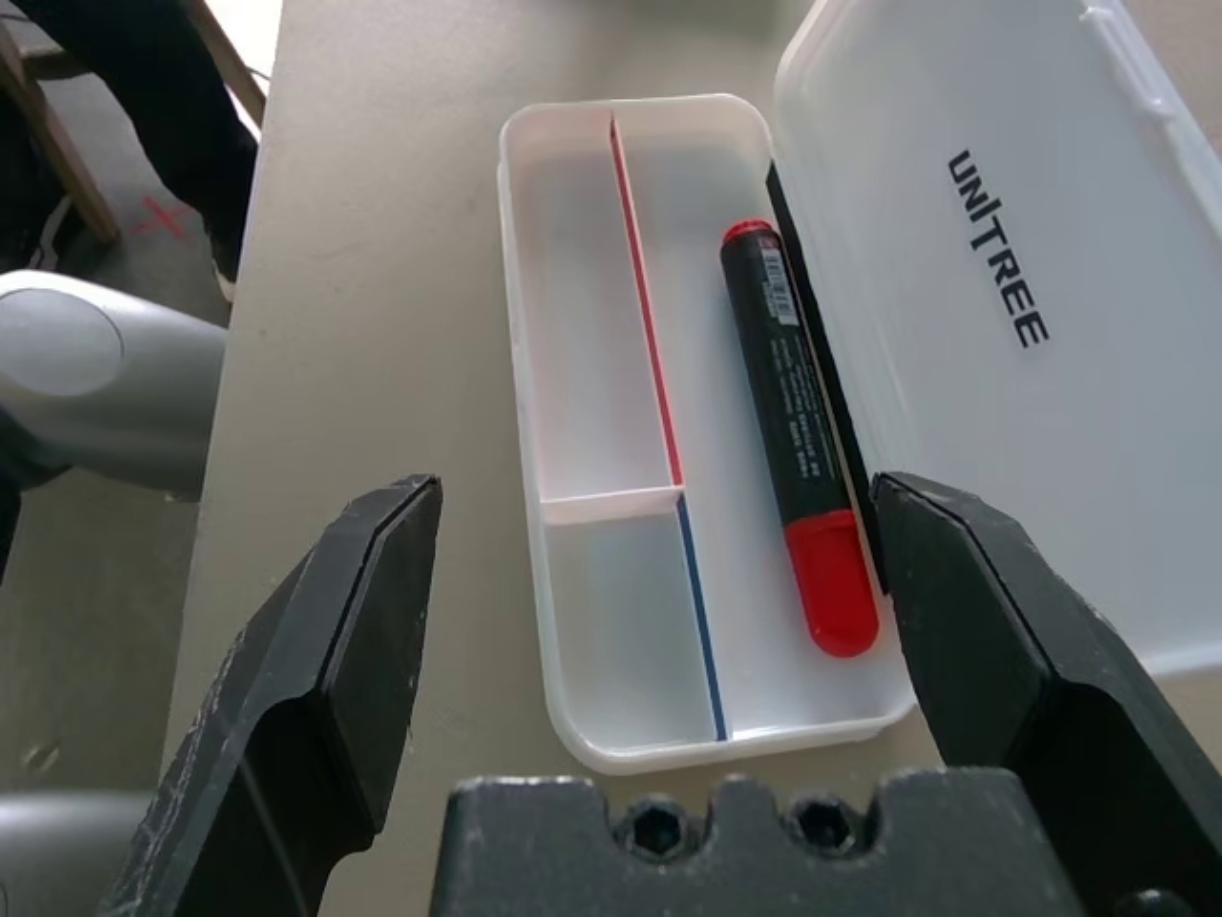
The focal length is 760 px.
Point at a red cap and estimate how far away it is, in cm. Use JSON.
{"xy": [825, 545], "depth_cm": 18.4}
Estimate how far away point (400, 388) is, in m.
0.216
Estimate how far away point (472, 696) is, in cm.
18.1
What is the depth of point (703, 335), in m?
0.222
